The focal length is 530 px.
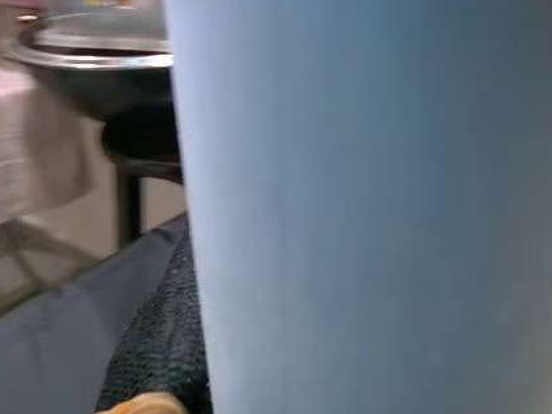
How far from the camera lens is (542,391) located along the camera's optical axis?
0.06 m

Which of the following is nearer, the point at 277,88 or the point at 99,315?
the point at 277,88

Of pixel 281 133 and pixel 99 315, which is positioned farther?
pixel 99 315

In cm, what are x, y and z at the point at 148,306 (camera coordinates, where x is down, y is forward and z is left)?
(1.4, 7.5, 1.8)

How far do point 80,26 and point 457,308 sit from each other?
68.6cm

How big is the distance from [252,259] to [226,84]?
1.8cm

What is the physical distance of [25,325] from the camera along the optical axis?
34.8 cm

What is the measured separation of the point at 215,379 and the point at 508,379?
35mm

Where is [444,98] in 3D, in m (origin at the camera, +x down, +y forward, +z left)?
(-0.009, 0.042, -0.014)

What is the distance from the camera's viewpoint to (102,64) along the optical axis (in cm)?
58.7

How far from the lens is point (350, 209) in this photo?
4.8 centimetres

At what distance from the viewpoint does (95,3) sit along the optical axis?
0.62 metres

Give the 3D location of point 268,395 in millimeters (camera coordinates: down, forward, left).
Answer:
(22, 62, 1)

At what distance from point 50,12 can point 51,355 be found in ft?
1.60

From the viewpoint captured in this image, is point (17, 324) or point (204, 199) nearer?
point (204, 199)

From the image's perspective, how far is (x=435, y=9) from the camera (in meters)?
0.04

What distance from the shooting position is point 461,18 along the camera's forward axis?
40 mm

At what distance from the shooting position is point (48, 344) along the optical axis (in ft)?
1.09

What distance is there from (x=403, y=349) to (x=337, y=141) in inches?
0.91

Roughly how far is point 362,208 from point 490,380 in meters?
0.02

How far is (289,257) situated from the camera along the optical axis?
0.173ft
